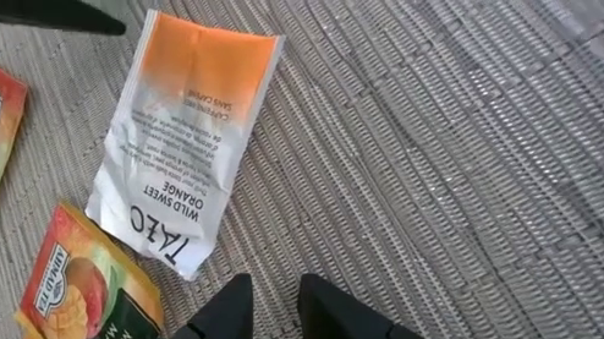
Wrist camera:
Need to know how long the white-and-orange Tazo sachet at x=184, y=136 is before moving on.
7.9 cm end to end.
